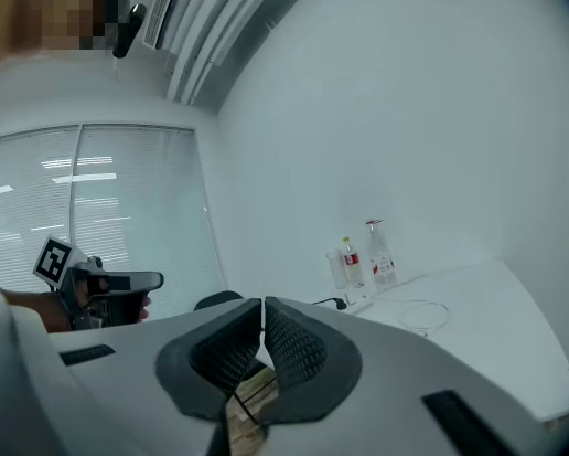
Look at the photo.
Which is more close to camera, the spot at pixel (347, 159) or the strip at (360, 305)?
The strip at (360, 305).
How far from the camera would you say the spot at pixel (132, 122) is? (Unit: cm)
98cm.
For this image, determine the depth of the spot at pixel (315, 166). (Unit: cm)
87cm.
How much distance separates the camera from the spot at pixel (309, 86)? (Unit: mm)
790mm.
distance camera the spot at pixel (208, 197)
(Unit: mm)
1363mm.
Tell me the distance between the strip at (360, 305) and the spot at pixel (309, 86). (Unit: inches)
45in.
